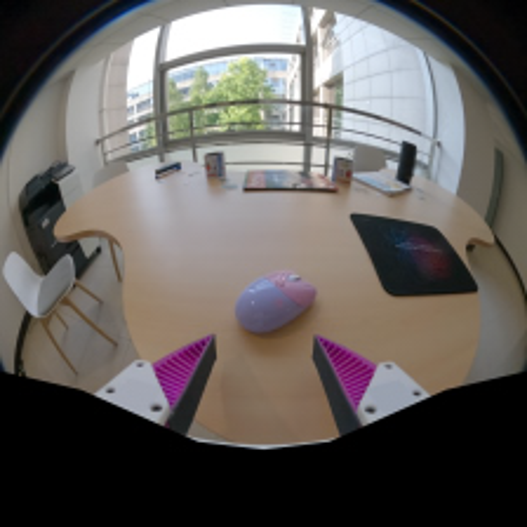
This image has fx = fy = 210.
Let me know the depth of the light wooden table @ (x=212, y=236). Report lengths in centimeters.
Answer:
The camera is separated from the light wooden table @ (x=212, y=236) by 36.8 centimeters.
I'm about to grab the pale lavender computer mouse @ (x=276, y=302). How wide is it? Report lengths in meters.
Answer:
A gripper closing on the pale lavender computer mouse @ (x=276, y=302) needs an opening of about 0.057 meters.
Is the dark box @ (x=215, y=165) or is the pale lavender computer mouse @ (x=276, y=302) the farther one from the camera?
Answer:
Of the dark box @ (x=215, y=165) and the pale lavender computer mouse @ (x=276, y=302), the one sitting further away is the dark box.
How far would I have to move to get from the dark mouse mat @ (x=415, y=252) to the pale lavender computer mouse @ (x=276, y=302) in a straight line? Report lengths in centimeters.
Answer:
The 3D distance between the dark mouse mat @ (x=415, y=252) and the pale lavender computer mouse @ (x=276, y=302) comes to 31.7 centimeters.
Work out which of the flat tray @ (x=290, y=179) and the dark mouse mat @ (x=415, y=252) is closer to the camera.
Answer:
In the comparison between the flat tray @ (x=290, y=179) and the dark mouse mat @ (x=415, y=252), the closer to the camera is the dark mouse mat.
